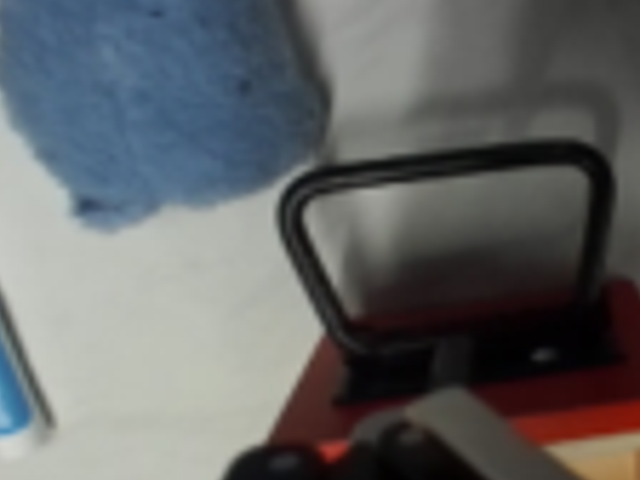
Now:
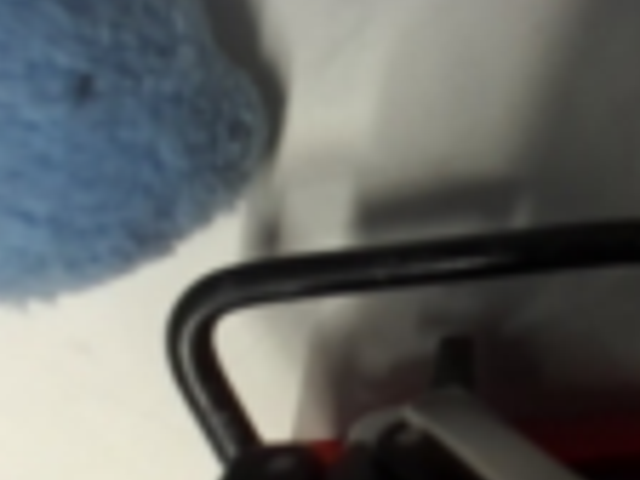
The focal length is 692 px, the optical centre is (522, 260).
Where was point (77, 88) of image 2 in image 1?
[241, 86]
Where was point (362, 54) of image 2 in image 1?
[378, 71]
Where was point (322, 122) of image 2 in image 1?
[354, 113]
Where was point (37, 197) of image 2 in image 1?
[218, 143]
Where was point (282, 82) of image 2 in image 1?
[330, 87]
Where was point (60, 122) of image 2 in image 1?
[232, 104]
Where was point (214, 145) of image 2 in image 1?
[300, 121]
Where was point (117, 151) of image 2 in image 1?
[256, 120]
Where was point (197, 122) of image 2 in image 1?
[293, 107]
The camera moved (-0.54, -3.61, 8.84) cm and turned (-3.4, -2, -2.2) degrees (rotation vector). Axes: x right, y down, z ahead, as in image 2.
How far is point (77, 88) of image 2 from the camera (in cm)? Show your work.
In image 1: (241, 86)
Lens distortion: small
With the camera's turn undone = (241, 86) rotated by (3.4, 2, 2.2) degrees = (272, 34)
Disparity in x = 272 - 77 = 195 px
Pixels from centre = 272 - 522 = -250 px
Depth = (focal length · move right - pixels from centre · move ahead) / disparity = (692 · (-0.54) - (-250) · 8.84) / 195 = (-373.68 - (-2210)) / 195 = 1836.32 / 195 = 9.4 cm
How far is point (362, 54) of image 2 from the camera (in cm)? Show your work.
In image 1: (378, 71)
Lens distortion: small
With the camera's turn undone = (378, 71) rotated by (3.4, 2, 2.2) degrees = (409, 22)
Disparity in x = 409 - 362 = 47 px
Pixels from centre = 409 - 522 = -113 px
Depth = (focal length · move right - pixels from centre · move ahead) / disparity = (692 · (-0.54) - (-113) · 8.84) / 47 = (-373.68 - (-998.92)) / 47 = 625.24 / 47 = 13.3 cm
